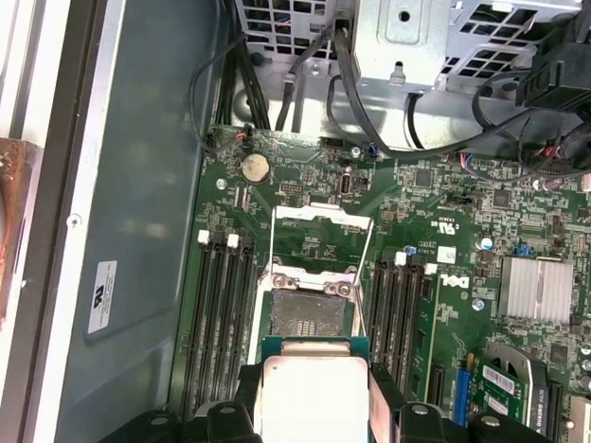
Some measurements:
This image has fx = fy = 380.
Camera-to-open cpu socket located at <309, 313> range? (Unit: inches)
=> 10.4 inches.
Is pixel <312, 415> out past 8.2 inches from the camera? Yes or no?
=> No.
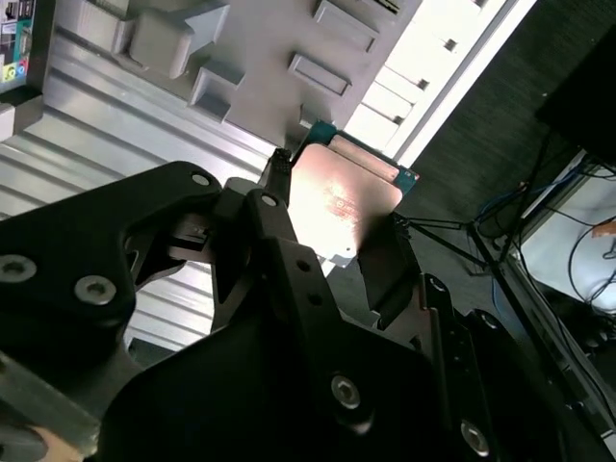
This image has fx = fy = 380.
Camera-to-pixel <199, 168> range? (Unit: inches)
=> 4.3 inches.
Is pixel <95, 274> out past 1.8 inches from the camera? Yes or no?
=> Yes.
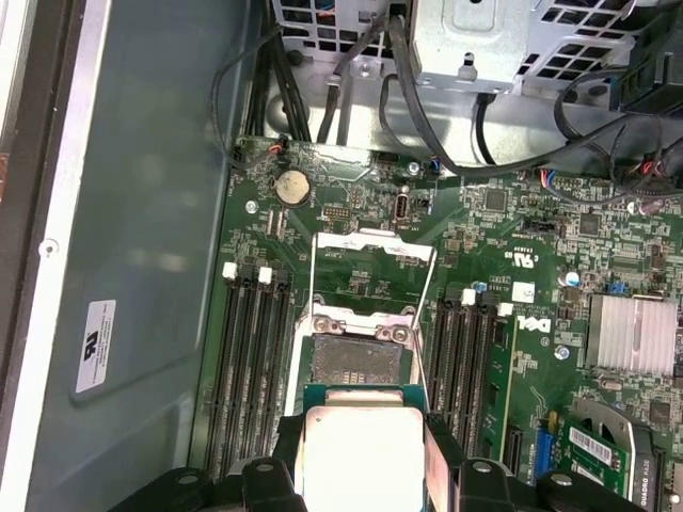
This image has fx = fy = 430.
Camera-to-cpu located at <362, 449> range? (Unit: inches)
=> 5.6 inches.
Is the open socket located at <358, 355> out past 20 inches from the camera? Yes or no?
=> No.
